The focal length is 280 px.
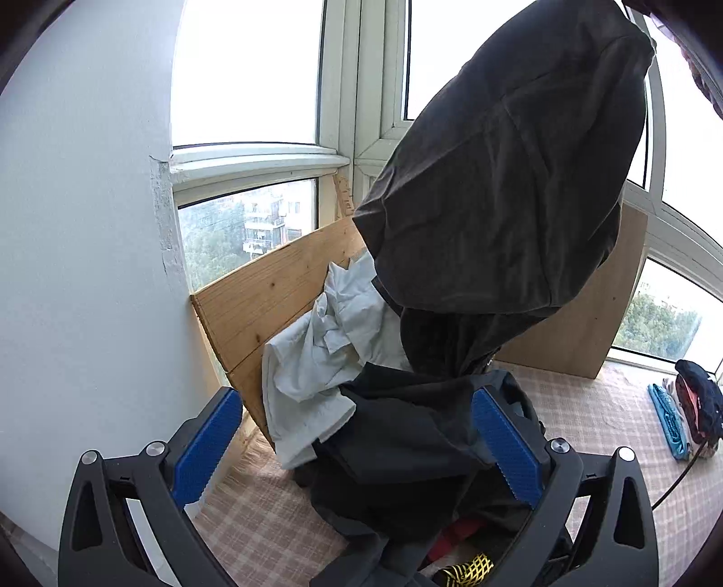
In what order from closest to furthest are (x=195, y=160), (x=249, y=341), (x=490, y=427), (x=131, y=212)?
(x=490, y=427), (x=131, y=212), (x=195, y=160), (x=249, y=341)

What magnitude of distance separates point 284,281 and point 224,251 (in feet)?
0.32

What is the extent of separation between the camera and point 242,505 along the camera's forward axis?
0.888 feet

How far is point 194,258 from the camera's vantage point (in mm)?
290

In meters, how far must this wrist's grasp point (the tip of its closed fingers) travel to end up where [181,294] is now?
0.19

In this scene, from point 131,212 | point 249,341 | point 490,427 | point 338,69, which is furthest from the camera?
point 338,69

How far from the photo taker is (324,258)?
16.97 inches

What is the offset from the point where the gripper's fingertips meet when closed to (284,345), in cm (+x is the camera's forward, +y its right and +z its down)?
(18.0, -8.5, 1.3)

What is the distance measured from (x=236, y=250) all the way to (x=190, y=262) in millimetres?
86

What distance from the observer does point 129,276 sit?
155mm

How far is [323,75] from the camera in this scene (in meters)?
0.41

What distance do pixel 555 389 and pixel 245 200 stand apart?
2.239ft

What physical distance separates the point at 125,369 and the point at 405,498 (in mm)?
295

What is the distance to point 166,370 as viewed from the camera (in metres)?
0.20

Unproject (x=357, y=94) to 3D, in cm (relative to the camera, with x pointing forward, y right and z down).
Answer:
(44.8, -0.2, -42.8)

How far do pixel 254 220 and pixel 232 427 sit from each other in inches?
14.15

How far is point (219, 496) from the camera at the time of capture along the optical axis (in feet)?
0.90

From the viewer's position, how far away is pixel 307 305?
1.284 ft

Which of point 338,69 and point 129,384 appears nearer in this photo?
point 129,384

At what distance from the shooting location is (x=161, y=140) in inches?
5.95

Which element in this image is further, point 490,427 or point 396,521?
point 396,521

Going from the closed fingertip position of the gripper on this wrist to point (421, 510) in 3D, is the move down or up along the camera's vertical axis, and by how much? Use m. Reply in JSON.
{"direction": "down", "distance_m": 0.188}

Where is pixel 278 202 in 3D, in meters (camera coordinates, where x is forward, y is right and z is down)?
(0.437, -0.137, -0.174)

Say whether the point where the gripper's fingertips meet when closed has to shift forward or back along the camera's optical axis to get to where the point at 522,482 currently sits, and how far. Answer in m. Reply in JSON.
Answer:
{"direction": "back", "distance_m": 0.072}

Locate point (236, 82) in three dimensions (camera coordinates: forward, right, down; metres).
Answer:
(0.265, -0.171, -0.310)

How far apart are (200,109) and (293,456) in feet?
1.44

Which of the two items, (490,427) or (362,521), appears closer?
(490,427)
